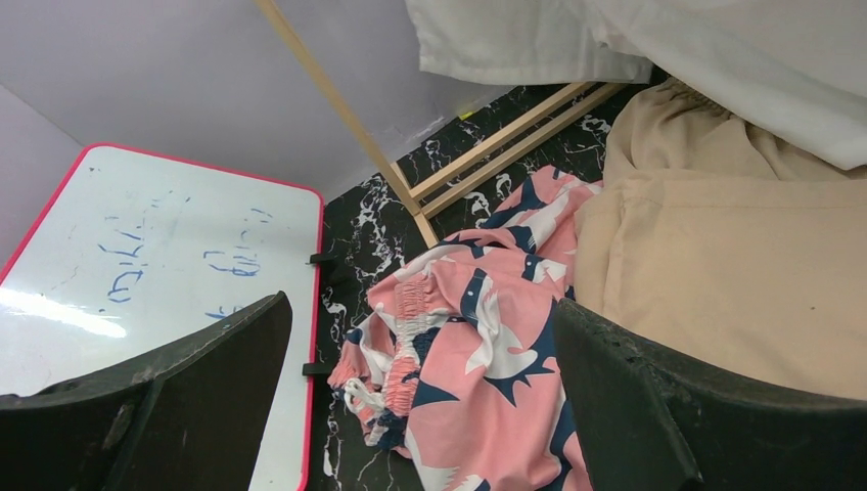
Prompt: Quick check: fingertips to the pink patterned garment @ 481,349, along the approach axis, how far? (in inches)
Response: approx. 3.2 in

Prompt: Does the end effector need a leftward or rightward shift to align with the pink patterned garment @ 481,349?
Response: right

